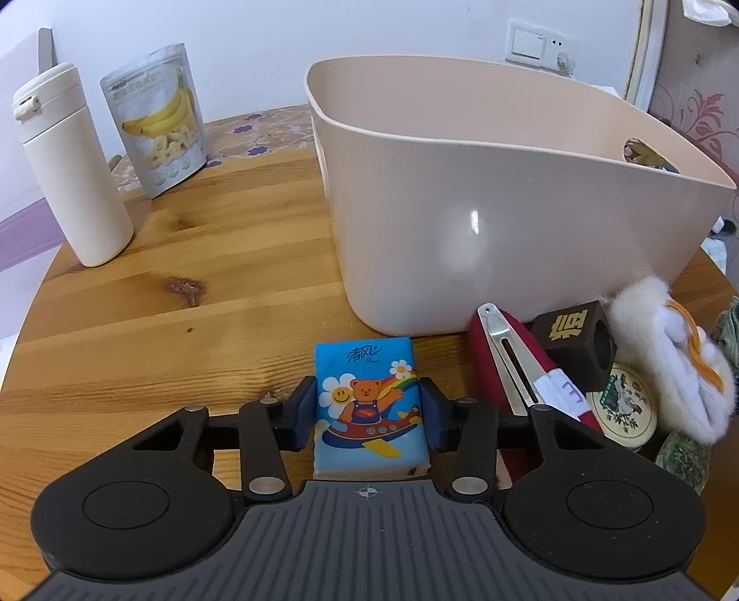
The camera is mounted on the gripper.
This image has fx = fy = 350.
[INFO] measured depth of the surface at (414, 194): 11 cm
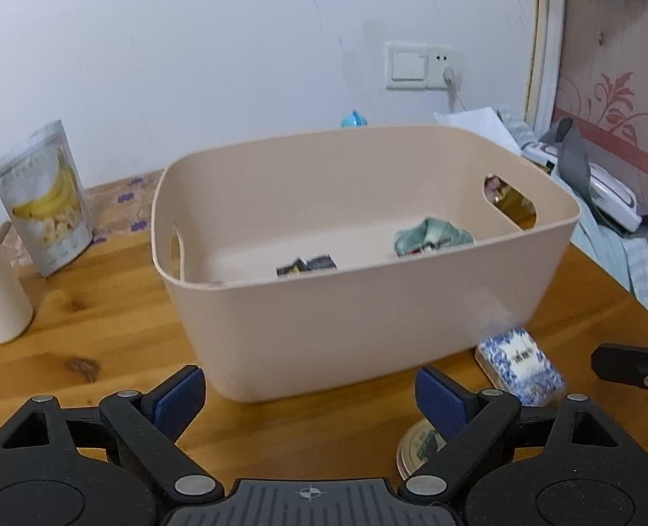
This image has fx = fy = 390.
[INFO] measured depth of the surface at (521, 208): 42 cm
